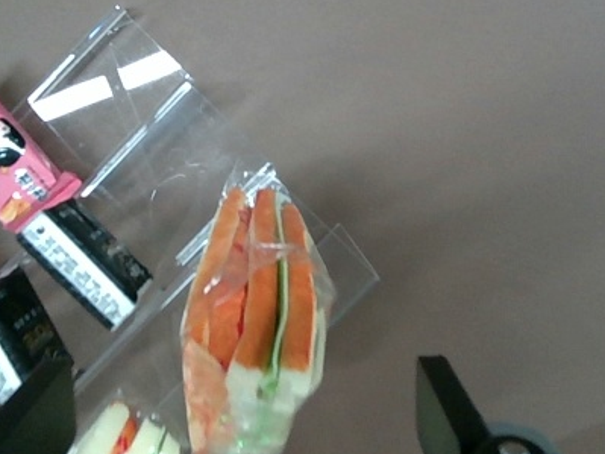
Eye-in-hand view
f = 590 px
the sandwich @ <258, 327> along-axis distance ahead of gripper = 7 centimetres
